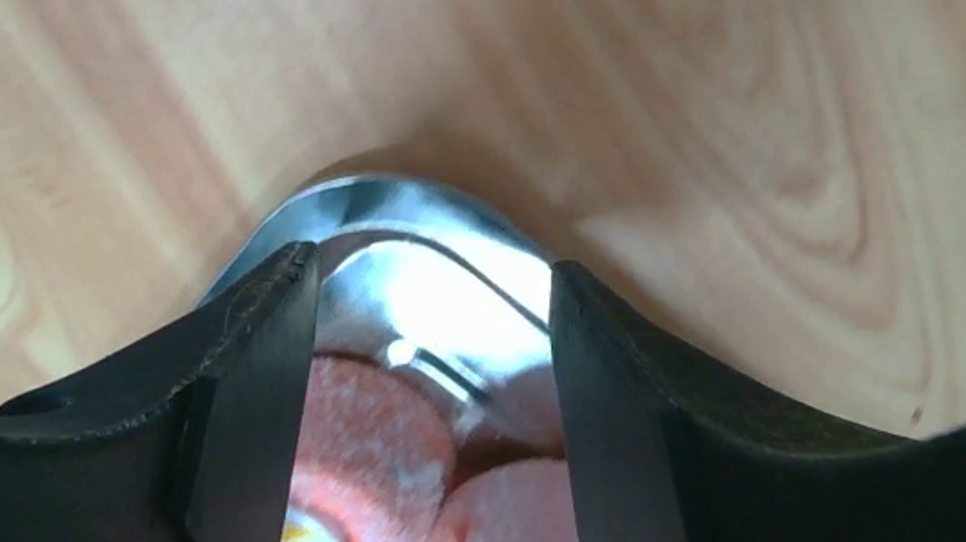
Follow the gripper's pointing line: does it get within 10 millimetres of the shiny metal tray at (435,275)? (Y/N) N
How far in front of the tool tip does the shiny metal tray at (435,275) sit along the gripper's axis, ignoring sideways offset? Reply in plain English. Close to 14 millimetres.
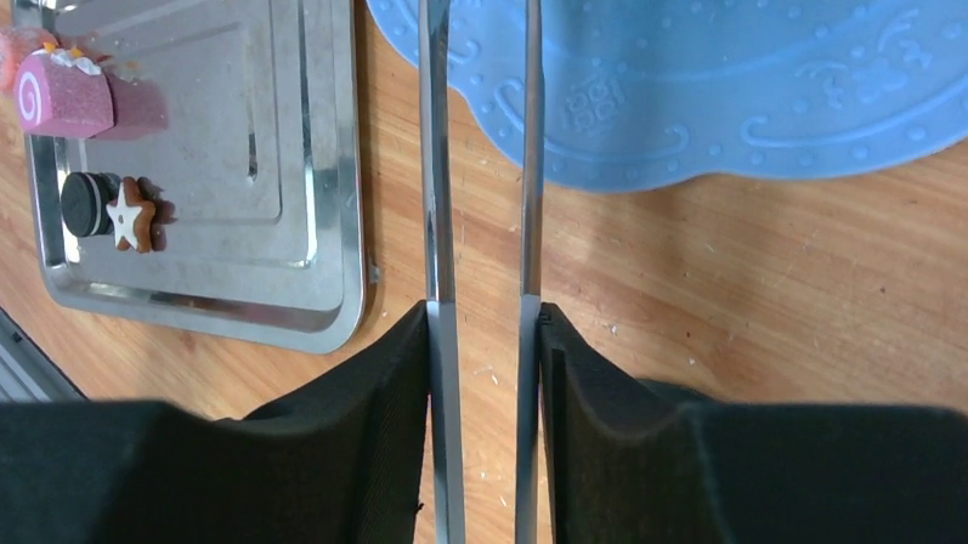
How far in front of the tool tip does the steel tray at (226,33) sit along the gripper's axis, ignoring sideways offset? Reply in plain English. Close to 196 millimetres.
